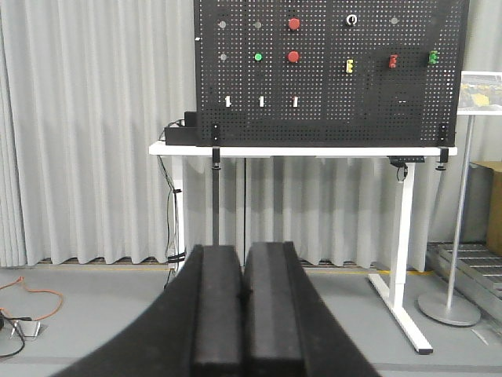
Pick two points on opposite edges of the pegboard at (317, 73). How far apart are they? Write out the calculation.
True size ≈ 96.8 cm
Opposite edges: (196, 73), (460, 73)
Size in the image = 460 - 196 = 264 px
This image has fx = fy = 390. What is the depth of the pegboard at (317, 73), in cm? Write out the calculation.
Depth = focal length · true size / size in the image = 390 · 96.8 / 264 = 143.0 cm
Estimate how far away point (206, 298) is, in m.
0.090
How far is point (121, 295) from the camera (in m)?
1.989
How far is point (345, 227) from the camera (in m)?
2.317
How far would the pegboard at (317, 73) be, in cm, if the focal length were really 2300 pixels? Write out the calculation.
Depth = focal length · true size / size in the image = 2300 · 96.8 / 264 = 843.3 cm
